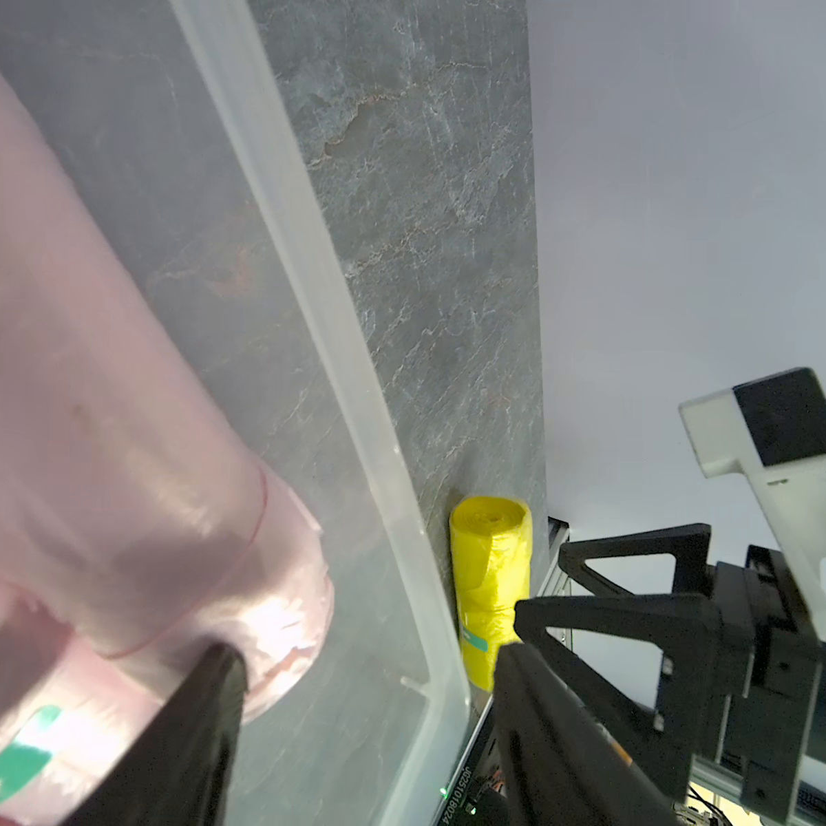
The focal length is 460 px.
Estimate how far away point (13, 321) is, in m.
0.069
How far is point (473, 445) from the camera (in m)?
0.331
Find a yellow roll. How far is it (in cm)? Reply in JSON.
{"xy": [491, 523], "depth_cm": 29.8}
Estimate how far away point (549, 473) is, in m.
0.536
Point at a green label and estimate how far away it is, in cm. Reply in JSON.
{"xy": [23, 758], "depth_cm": 9.0}
